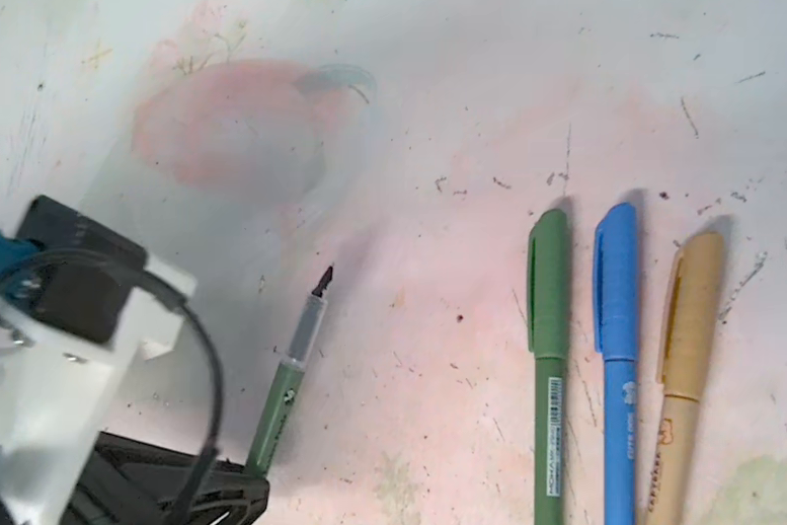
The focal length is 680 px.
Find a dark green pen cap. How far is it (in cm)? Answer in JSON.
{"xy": [548, 255], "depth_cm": 28.1}
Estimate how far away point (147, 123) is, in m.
0.44
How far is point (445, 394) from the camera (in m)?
0.30
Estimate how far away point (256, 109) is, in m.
0.39
